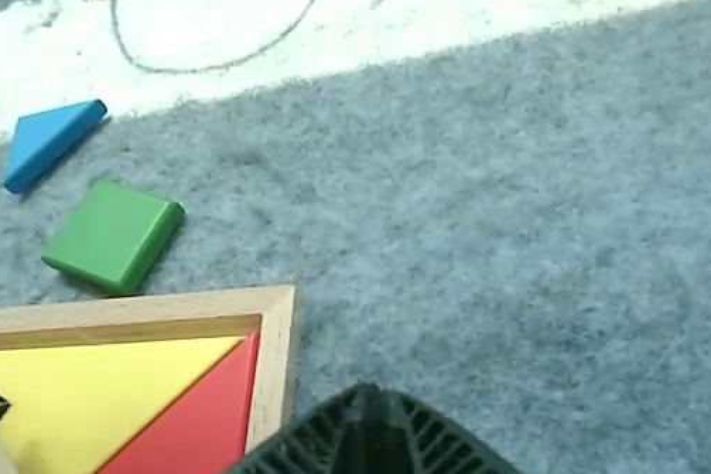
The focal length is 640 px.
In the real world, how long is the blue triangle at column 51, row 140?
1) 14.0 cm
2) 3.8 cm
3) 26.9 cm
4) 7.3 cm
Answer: 2
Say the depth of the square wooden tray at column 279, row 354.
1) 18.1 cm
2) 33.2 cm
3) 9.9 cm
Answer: 1
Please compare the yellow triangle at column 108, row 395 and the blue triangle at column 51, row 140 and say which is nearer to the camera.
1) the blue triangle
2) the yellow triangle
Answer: 2
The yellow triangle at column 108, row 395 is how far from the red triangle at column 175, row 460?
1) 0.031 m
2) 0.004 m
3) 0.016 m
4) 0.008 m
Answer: 1
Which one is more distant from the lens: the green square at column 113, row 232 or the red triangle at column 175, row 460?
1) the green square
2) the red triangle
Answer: 1
